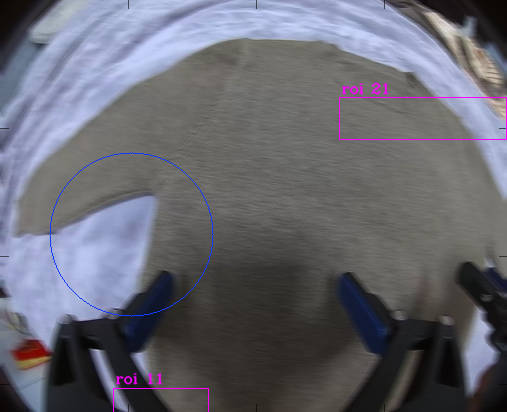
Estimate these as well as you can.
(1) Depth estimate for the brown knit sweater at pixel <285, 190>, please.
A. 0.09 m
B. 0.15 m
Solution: B. 0.15 m
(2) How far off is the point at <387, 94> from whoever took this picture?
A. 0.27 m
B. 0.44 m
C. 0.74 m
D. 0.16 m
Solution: D. 0.16 m
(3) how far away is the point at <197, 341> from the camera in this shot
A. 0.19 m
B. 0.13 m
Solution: B. 0.13 m
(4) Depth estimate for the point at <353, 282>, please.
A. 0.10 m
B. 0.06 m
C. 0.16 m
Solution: A. 0.10 m
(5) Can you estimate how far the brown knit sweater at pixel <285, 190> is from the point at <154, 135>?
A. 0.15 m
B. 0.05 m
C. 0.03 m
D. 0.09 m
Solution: A. 0.15 m
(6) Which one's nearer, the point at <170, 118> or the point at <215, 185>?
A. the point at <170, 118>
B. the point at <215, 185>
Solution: B. the point at <215, 185>
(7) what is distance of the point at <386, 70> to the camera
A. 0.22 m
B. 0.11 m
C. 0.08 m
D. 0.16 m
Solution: D. 0.16 m
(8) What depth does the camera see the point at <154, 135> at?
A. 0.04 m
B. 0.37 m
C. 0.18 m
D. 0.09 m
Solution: C. 0.18 m
